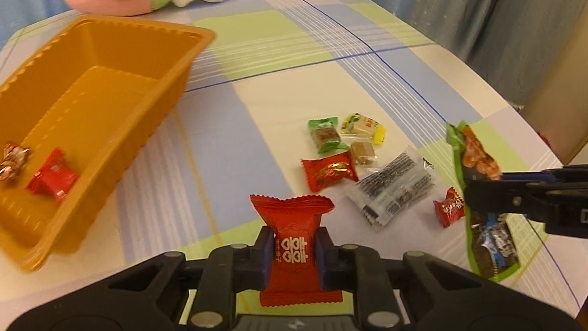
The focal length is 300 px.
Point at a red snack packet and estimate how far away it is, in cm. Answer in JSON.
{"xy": [291, 227], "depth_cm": 14.9}
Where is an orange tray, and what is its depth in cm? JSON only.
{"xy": [113, 24], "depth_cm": 28.4}
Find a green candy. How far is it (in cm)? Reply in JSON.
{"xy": [326, 134], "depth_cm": 28.1}
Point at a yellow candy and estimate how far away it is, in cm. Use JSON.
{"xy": [364, 126], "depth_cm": 29.6}
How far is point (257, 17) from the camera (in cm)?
44.7
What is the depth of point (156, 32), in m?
0.281
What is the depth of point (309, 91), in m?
0.339
